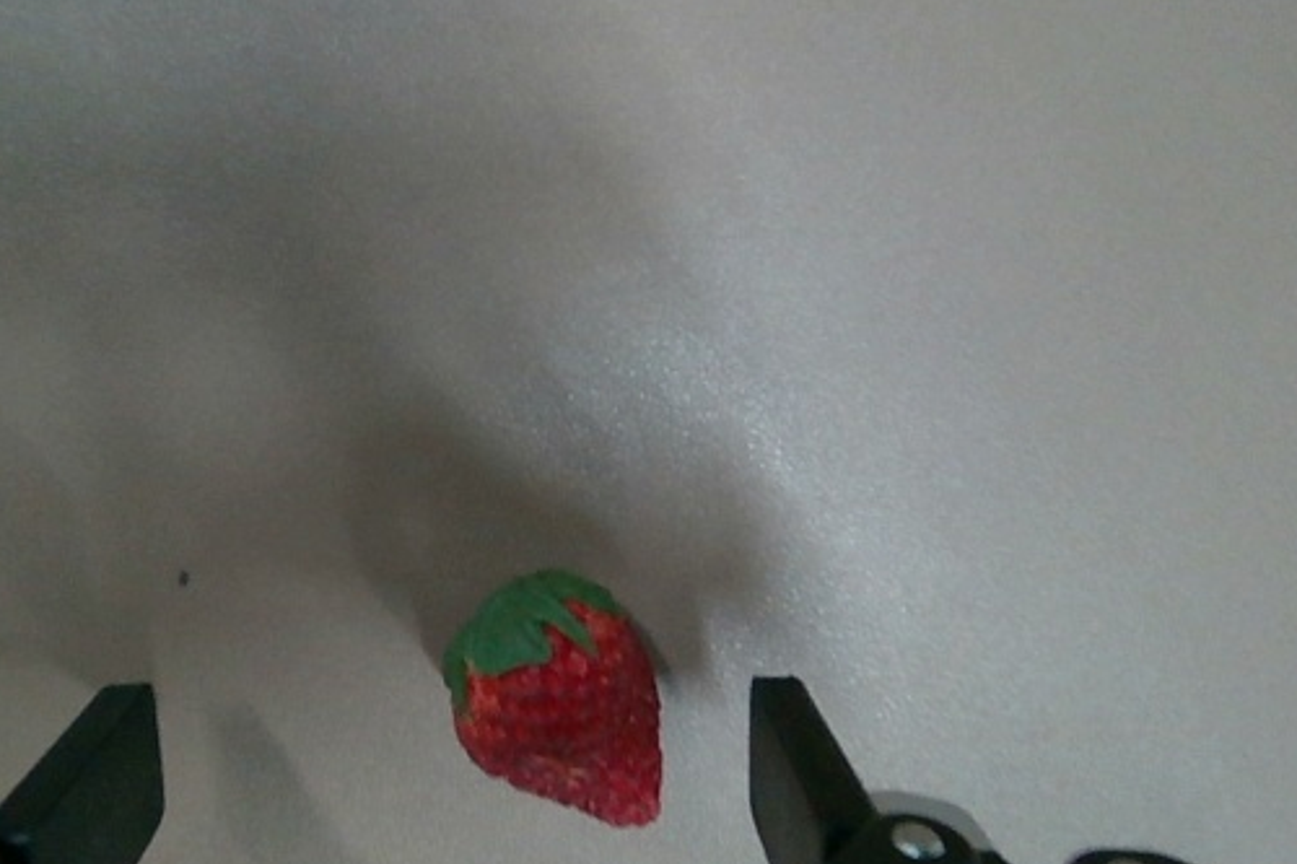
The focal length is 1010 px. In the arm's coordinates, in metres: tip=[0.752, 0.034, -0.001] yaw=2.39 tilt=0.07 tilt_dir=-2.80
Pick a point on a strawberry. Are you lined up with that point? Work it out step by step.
Strawberry: pixel (548, 673)
Going straight down, the gripper lands at: (456, 711)
Offset right in the picture ≈ 0.013 m
Offset up in the picture ≈ 0.014 m
Picture right, in the arm's axes = (cos(yaw), sin(yaw)) = (cos(2.39), sin(2.39)) = (-0.731, 0.683)
Picture up, in the arm's axes = (-sin(yaw), cos(yaw)) = (-0.683, -0.731)
Move = offset right * picture right + offset up * picture up = 0.013 * (-0.731, 0.683) + 0.014 * (-0.683, -0.731) = (-0.019, -0.001) m
Target = tip + move = (0.752, 0.034) + (-0.019, -0.001) = (0.733, 0.033) m
Length of the move = sqrt((-0.019)^2 + (-0.001)^2) = 0.019 m
Lined up (within 0.02 m)? 0.019 < 0.02, so yes
